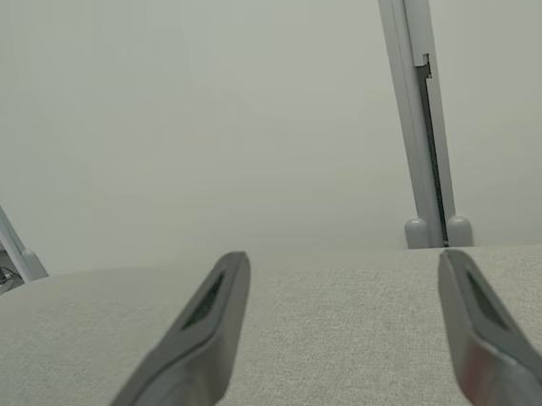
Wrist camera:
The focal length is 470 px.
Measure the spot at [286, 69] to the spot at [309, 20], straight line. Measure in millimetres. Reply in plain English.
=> The straight-line distance between the spot at [286, 69] and the spot at [309, 20] is 83mm.
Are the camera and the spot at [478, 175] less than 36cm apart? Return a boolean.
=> False
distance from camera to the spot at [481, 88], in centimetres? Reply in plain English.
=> The spot at [481, 88] appears at a camera distance of 63.3cm.
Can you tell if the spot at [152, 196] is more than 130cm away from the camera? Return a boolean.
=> False
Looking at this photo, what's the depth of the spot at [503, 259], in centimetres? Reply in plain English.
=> In this image, the depth of the spot at [503, 259] is roughly 38.1cm.
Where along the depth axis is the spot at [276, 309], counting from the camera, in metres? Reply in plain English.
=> The spot at [276, 309] sits 0.407m from the camera.
